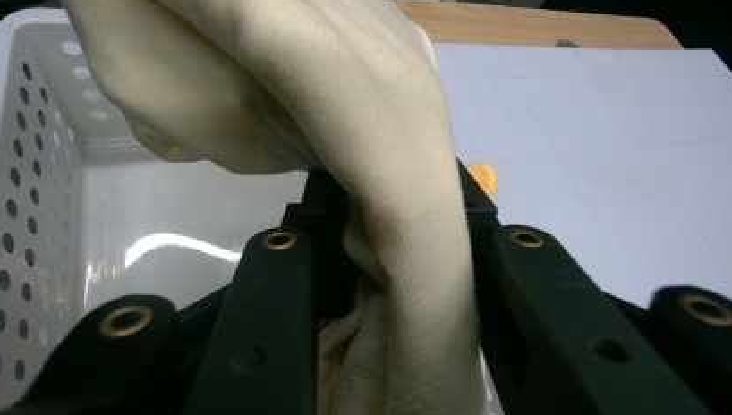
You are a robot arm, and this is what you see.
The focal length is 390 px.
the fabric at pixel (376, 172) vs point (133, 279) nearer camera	The fabric at pixel (376, 172)
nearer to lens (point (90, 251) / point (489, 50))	Point (90, 251)
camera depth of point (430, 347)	7.4 cm
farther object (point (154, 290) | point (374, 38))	Point (154, 290)
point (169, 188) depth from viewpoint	24.5 cm
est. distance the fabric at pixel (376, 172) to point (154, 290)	19.1 cm
